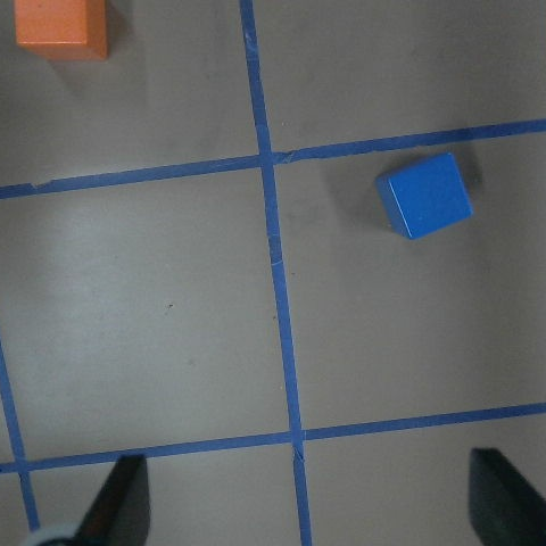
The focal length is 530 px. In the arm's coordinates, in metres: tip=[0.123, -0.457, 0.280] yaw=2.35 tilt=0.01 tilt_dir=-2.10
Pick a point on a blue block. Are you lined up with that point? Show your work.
Blue block: at (424, 196)
Where the gripper would land: (281, 305)
Error right in the picture ~ 0.103 m
Error up in the picture ~ 0.087 m
Picture right, in the arm's axes = (cos(yaw), sin(yaw)) = (cos(2.35), sin(2.35)) = (-0.703, 0.711)
Picture up, in the arm's axes = (-sin(yaw), cos(yaw)) = (-0.711, -0.703)
Move = error right * picture right + error up * picture up = 0.103 * (-0.703, 0.711) + 0.087 * (-0.711, -0.703) = (-0.134, 0.012) m
Goal = tip + move = (0.123, -0.457) + (-0.134, 0.012) = (-0.011, -0.445) m
Length of the move = sqrt((-0.134)**2 + 0.012**2) = 0.135 m
Lined up (within 0.02 m)? 0.135 >= 0.02, so no
